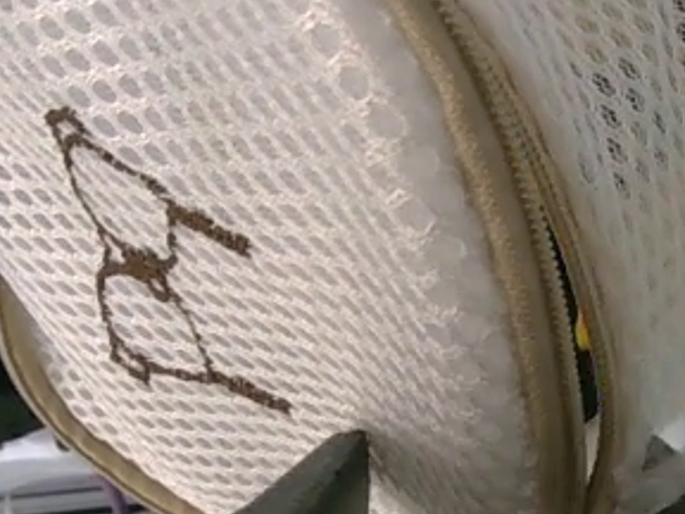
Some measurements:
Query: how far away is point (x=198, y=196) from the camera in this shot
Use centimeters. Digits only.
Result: 14.1
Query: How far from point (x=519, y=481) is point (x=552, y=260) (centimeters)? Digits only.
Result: 3.0
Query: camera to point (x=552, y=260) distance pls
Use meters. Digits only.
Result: 0.108
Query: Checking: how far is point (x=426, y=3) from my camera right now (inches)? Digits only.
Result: 4.1
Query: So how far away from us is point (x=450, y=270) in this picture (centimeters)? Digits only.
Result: 11.0
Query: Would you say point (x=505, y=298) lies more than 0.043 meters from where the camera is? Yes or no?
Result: Yes.
